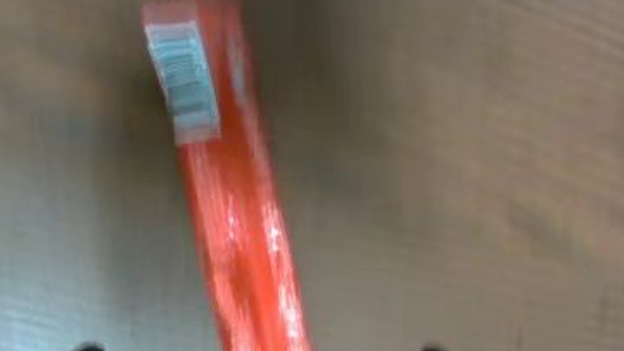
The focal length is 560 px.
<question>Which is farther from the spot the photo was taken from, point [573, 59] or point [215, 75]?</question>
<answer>Point [573, 59].</answer>
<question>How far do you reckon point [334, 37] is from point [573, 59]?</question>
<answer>9.5 cm.</answer>
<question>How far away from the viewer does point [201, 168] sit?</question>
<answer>17.1 cm.</answer>
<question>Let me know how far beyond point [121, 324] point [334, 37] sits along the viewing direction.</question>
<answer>2.5 cm.</answer>
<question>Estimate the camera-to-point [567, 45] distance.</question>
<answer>22.2 cm.</answer>
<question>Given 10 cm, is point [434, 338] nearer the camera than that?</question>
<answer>Nope.</answer>
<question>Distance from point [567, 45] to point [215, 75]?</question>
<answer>13.6 cm.</answer>
